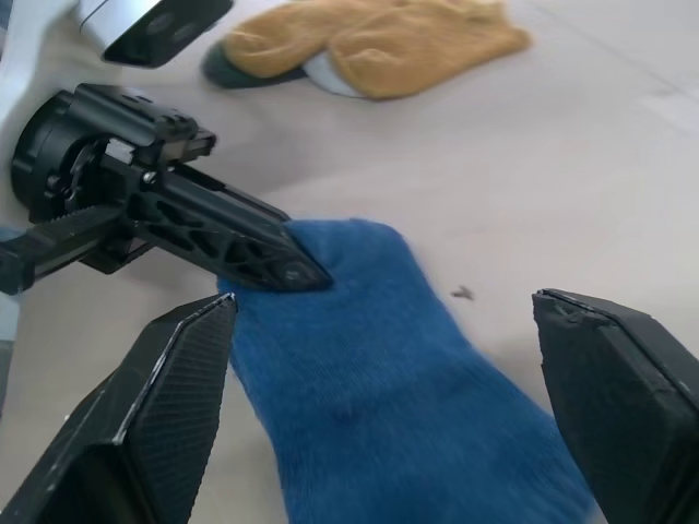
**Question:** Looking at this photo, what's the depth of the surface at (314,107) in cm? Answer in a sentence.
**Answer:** The camera is 26.9 centimeters from the surface at (314,107).

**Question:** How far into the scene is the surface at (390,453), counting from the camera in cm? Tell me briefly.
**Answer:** About 12.5 centimeters from the camera.

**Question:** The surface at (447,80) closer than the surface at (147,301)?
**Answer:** Nope.

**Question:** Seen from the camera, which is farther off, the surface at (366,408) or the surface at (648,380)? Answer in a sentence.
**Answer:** I'd go with the surface at (366,408).

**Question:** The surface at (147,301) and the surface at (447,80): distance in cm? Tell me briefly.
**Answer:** roughly 22.5 centimeters

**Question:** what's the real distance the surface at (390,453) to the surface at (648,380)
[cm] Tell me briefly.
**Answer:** Somewhere around 8.1 centimeters.

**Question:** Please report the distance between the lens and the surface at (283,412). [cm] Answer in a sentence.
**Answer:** The depth is 13.2 centimeters.

